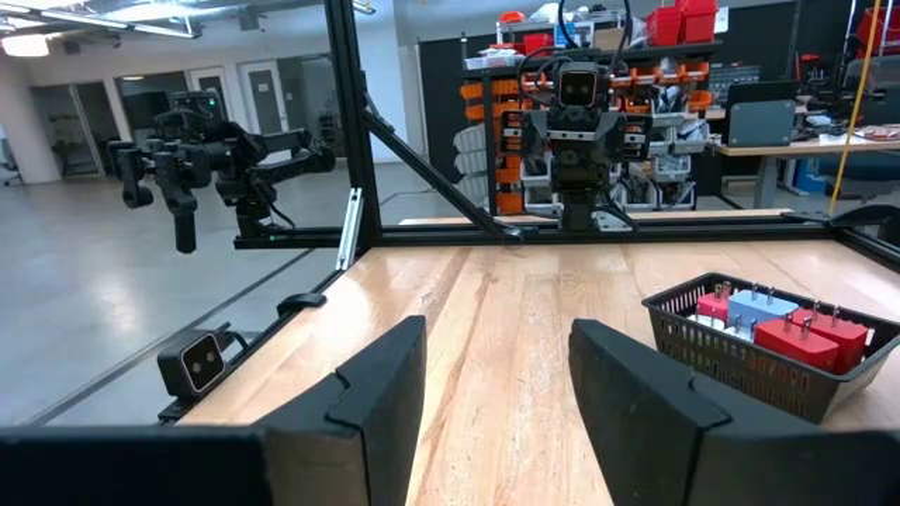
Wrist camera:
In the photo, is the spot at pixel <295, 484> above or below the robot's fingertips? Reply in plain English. The spot at pixel <295, 484> appears below the robot's fingertips in the photo.
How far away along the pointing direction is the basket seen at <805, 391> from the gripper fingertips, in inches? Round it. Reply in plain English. Moving straight along its axis, the tool tip reaches the level of the basket seen at <805, 391> after 7 in.
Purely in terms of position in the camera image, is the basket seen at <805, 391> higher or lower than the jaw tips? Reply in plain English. In the camera image, the basket seen at <805, 391> appears lower than the jaw tips.
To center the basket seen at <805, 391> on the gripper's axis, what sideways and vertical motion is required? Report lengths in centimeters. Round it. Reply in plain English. The sideways and vertical offset from the gripper's axis to the basket seen at <805, 391> is 24 cm right and 15 cm down.
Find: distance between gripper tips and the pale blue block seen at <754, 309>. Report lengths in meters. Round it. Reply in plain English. The gap between the jaw tips and the pale blue block seen at <754, 309> is about 0.37 m.
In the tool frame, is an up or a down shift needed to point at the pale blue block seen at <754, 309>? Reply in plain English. In the gripper's own frame, pointing straight at the pale blue block seen at <754, 309> requires the gripper to move down.
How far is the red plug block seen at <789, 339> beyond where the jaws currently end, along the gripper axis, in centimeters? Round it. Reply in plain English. Only counting the approach direction, the red plug block seen at <789, 339> is forward of the fingertip plane by 20 cm.
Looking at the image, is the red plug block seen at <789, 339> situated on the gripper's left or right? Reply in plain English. The red plug block seen at <789, 339> lies to the gripper's right.
